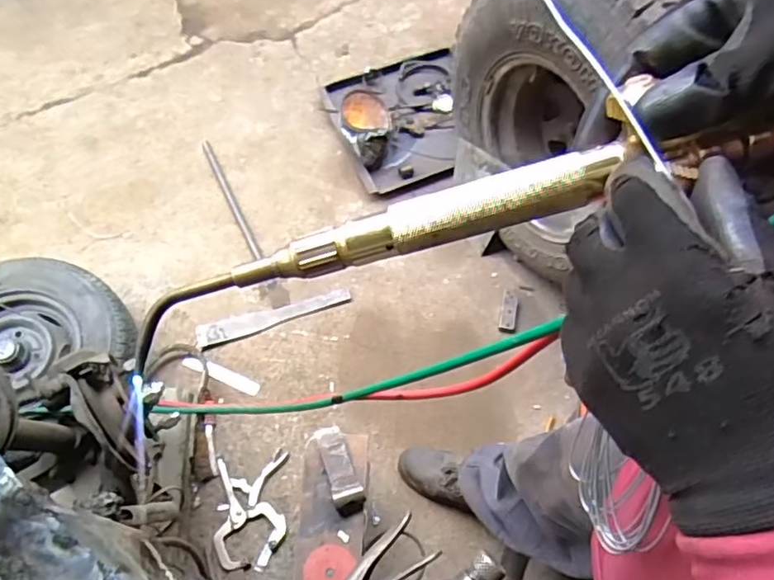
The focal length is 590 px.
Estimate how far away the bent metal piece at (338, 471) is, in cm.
112.0
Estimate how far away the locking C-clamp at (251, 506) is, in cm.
134.7
